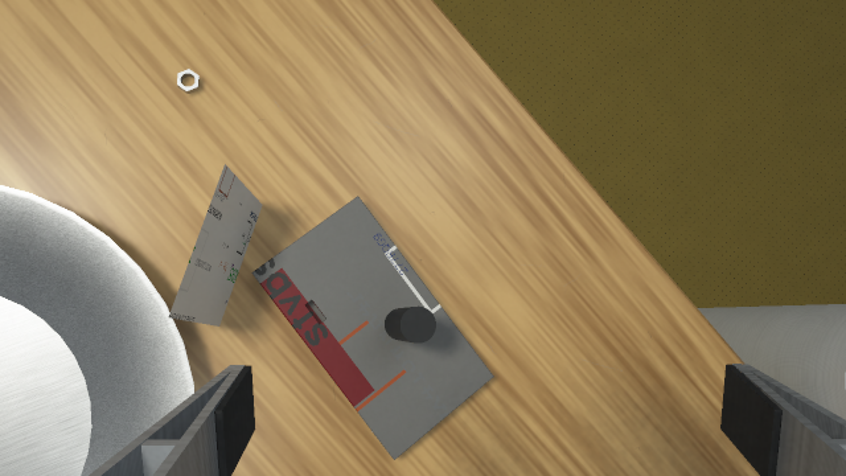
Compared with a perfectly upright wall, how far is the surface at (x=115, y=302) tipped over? approx. 71 degrees
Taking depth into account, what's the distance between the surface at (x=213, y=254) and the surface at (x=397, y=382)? approx. 10.5 centimeters
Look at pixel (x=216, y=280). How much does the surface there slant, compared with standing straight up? approx. 10 degrees
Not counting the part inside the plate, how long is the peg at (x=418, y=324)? approx. 4.5 centimeters
